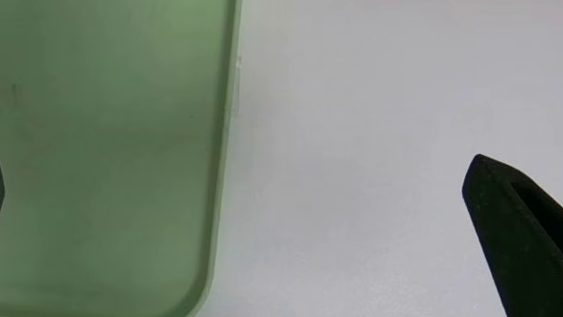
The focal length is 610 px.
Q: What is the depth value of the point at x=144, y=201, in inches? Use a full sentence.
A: The z-distance from the camera to the point at x=144, y=201 is 11.7 inches.
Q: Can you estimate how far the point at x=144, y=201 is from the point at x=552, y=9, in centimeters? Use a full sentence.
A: The straight-line distance between the point at x=552, y=9 and the point at x=144, y=201 is 22.6 centimeters.
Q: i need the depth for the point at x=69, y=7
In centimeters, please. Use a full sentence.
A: The distance from the camera to the point at x=69, y=7 is 30.3 centimeters.
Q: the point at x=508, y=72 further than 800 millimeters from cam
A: nope
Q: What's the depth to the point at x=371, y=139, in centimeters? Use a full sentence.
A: The range from the camera to the point at x=371, y=139 is 31.4 centimeters.
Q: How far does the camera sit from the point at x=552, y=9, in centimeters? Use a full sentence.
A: Measured from the camera, the point at x=552, y=9 is 33.4 centimeters away.
